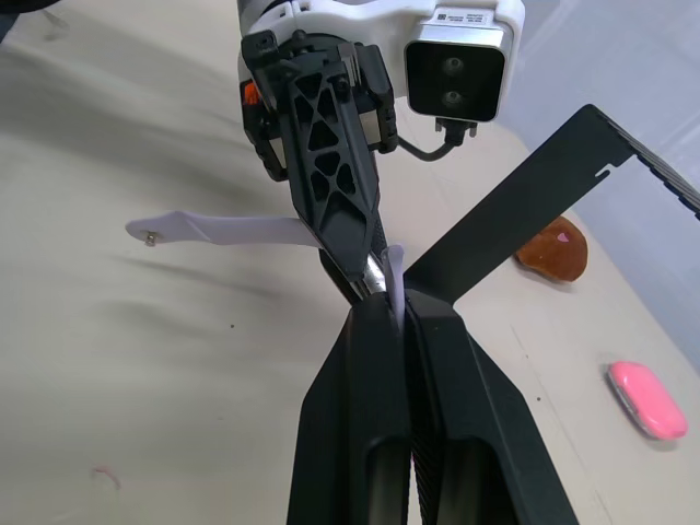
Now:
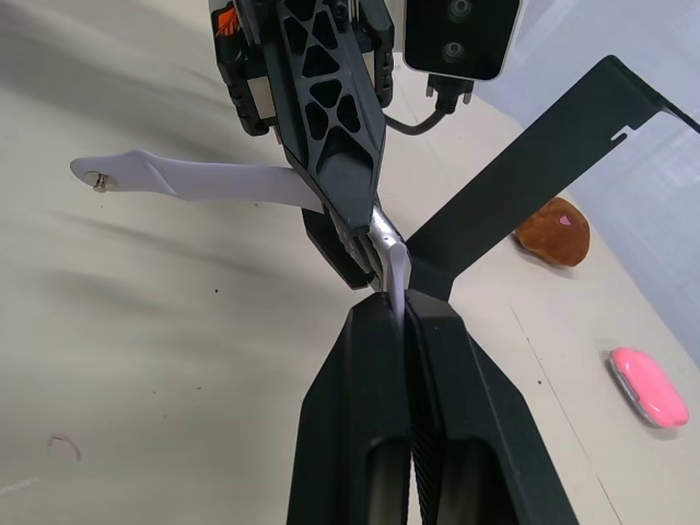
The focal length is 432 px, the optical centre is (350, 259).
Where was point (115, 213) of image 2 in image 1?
[152, 251]
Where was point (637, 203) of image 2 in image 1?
[636, 217]
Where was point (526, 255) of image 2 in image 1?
[526, 272]
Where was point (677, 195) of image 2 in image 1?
[675, 209]
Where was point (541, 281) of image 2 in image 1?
[542, 298]
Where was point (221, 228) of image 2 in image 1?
[244, 260]
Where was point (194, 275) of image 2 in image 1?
[222, 304]
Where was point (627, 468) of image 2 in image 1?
[625, 478]
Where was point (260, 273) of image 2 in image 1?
[281, 301]
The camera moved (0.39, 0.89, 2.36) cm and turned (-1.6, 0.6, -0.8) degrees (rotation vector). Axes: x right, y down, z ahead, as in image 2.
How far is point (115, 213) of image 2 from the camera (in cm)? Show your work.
Same point in image 1: (152, 251)
Lens distortion: small
Without the rotation = (152, 251) rotated by (1.6, -0.6, 0.8) degrees = (147, 236)
Parallax in x = 147 − 115 = 32 px
Pixels from centre = 147 − 350 = -203 px
Depth = (focal length × move right − pixels from centre × move ahead) / parallax = (432 × 0.39 − (-203) × 2.36) / 32 = (168.48 − (-479.08)) / 32 = 647.56 / 32 = 20.2 cm
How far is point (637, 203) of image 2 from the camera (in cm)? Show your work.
Same point in image 1: (636, 217)
Lens distortion: small
Without the rotation = (636, 217) rotated by (1.6, -0.6, 0.8) degrees = (631, 209)
Parallax in x = 631 − 637 = -6 px, too small to triangulate
Estimated depth ≈ 85.3 cm
